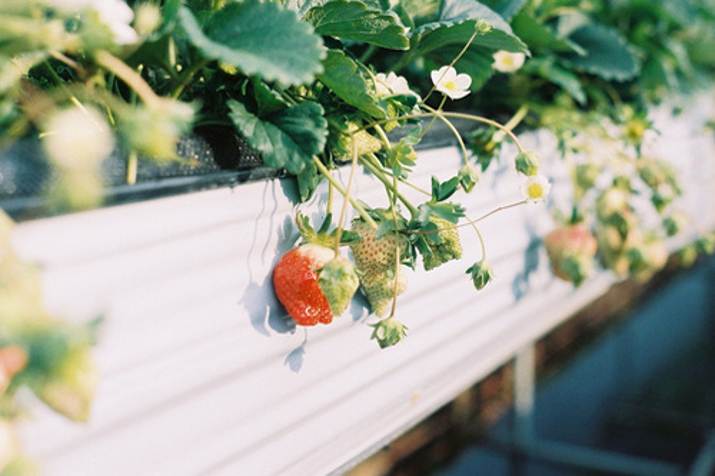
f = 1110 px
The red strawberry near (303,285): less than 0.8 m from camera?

Yes.

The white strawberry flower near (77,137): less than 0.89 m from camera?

Yes.

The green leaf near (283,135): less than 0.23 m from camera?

No.

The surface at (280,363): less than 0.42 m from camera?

No.

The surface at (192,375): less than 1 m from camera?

Yes.

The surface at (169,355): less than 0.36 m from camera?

No.

